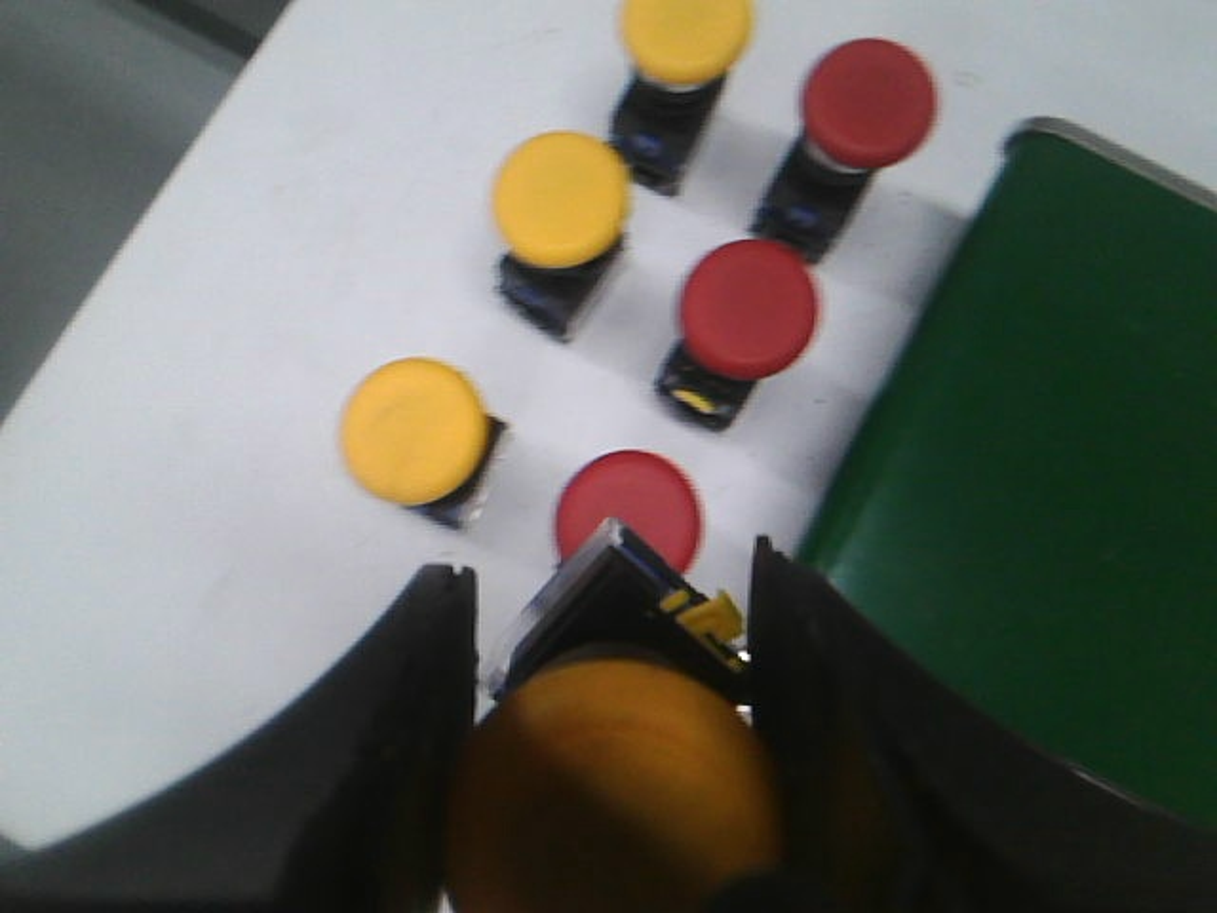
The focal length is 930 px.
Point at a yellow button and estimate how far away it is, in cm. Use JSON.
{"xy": [563, 185], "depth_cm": 25.5}
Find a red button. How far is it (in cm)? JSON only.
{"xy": [868, 96], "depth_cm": 26.0}
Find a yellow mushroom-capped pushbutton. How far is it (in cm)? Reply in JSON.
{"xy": [681, 42], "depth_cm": 26.3}
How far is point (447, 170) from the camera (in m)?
0.337
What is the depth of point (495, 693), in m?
0.130
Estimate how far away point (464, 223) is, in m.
0.334
